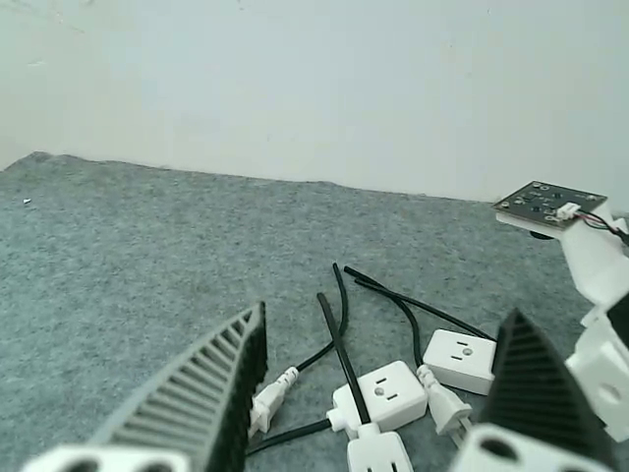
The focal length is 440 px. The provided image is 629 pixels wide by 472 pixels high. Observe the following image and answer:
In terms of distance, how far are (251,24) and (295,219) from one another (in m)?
0.220

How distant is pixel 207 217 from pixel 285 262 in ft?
0.400

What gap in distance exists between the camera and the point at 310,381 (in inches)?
13.03

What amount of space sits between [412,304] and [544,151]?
251 mm

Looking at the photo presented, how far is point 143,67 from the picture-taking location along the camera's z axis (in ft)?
1.818

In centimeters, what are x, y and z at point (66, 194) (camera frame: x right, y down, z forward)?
(-30.5, -5.6, 55.3)

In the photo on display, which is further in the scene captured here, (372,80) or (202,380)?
(372,80)

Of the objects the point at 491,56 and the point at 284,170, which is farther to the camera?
the point at 284,170

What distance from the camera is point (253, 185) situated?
0.575 metres

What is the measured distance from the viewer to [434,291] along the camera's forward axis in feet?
1.383

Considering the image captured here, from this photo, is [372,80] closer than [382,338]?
No

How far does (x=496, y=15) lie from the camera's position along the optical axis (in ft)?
1.388

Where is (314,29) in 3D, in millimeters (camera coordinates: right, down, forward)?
(4, -225, 475)

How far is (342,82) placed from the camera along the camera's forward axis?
1.664 ft

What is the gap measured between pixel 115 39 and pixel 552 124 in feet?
1.694

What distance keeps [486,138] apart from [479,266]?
0.520 ft

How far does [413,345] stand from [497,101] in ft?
0.944

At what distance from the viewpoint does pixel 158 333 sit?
1.221ft

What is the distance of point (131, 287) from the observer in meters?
0.419

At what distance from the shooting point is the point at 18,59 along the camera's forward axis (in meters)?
0.590

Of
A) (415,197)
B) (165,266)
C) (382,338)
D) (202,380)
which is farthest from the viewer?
(415,197)

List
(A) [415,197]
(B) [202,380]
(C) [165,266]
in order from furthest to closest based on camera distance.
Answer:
(A) [415,197] > (C) [165,266] > (B) [202,380]

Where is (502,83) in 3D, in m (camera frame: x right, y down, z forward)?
(0.200, -0.163, 0.466)
